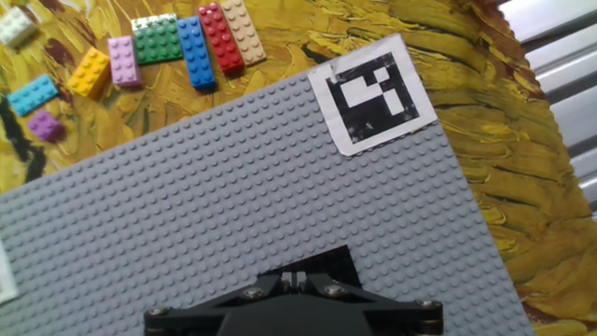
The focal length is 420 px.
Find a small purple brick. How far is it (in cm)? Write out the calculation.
Location: (46, 125)
Opposite edges: (38, 138), (55, 118)
Apparent span = √((55 - 38)² + (138 - 118)²) = 26 px
Actual span ≈ 1.7 cm
Distance from the camera = focal length · actual span / apparent span = 420 · 1.7 / 26 = 27.5 cm
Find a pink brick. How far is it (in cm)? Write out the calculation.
Location: (122, 61)
Opposite edges: (119, 37), (128, 87)
Apparent span = √((128 - 119)² + (87 - 37)²) = 51 px
Actual span ≈ 3.4 cm
Distance from the camera = focal length · actual span / apparent span = 420 · 3.4 / 51 = 28.0 cm
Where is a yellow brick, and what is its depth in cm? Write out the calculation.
Location: (90, 72)
Opposite edges: (80, 95), (104, 54)
Apparent span = √((104 - 80)² + (95 - 54)²) = 48 px
Actual span ≈ 3.2 cm
Distance from the camera = focal length · actual span / apparent span = 420 · 3.2 / 48 = 28.0 cm
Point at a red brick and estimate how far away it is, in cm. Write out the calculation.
Location: (221, 37)
Opposite edges: (210, 43), (231, 34)
Apparent span = √((231 - 210)² + (43 - 34)²) = 23 px
Actual span ≈ 1.6 cm
Distance from the camera = focal length · actual span / apparent span = 420 · 1.6 / 23 = 29.2 cm
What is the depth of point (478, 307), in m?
0.276
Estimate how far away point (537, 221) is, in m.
0.282
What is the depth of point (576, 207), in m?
0.283
